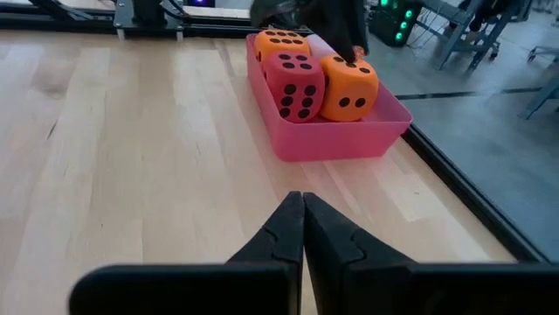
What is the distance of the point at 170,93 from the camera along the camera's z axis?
16.94 inches

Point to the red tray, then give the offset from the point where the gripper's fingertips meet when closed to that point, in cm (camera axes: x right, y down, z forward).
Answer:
(336, 141), offset (6.4, -3.9, 24.7)

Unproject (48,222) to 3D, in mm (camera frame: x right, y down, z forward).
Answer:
(-206, 59, 254)

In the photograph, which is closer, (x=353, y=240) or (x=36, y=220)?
(x=353, y=240)

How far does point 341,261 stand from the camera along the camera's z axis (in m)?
0.062

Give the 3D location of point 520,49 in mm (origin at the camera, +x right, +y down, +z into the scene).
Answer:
(3375, -1494, 3900)

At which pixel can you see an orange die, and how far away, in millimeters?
[349,87], 397 millimeters

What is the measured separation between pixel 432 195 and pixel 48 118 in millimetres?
493

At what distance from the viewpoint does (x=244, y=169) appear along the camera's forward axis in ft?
1.124

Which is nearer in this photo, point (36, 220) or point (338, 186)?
point (36, 220)

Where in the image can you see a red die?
(296, 83)

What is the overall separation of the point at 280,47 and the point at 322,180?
21.0cm

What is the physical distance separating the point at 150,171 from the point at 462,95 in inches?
121.10

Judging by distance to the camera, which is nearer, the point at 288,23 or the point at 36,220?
the point at 36,220

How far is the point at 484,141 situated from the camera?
6.986ft

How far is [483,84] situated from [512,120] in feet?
2.158

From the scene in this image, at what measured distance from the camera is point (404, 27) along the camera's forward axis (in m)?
3.122

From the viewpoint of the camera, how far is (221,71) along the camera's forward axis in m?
0.505

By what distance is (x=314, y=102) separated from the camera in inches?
15.76

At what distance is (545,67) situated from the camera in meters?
3.616
